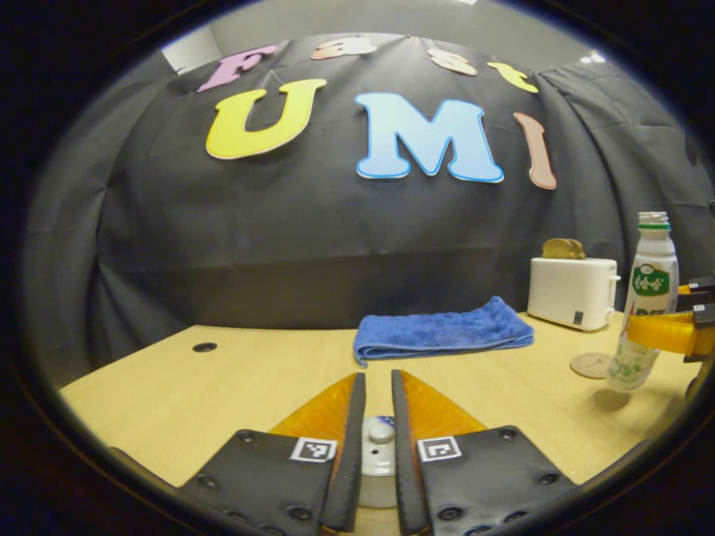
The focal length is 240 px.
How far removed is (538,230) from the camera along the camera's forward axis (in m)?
0.520

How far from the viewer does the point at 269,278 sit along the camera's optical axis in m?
0.522

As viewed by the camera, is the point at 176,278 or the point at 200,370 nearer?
the point at 200,370

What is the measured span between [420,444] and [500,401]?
0.829 feet

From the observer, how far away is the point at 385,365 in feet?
1.189

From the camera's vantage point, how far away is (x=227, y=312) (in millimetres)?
545

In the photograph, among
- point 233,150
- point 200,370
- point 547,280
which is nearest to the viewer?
point 200,370

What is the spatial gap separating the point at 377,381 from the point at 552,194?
0.755 meters

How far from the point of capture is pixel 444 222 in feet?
1.691

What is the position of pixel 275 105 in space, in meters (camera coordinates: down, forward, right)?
(-0.522, 0.491, -0.243)

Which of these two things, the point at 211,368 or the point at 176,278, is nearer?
the point at 211,368

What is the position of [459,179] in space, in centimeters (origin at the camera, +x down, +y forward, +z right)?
(-25.1, 50.8, 24.6)

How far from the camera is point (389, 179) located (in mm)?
507

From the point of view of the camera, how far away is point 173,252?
49.3cm

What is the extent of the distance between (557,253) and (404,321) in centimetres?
42.0

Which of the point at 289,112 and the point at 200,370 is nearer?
the point at 200,370

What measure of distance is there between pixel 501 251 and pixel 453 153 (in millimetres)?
311

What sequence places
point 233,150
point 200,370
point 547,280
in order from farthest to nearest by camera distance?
point 233,150 > point 547,280 > point 200,370

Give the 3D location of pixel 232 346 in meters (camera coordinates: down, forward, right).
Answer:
(0.191, 0.442, -0.275)

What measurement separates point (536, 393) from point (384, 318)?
1.229 feet

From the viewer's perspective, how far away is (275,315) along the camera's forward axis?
54.5 centimetres

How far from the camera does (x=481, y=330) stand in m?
0.396

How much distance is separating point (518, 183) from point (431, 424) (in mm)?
693
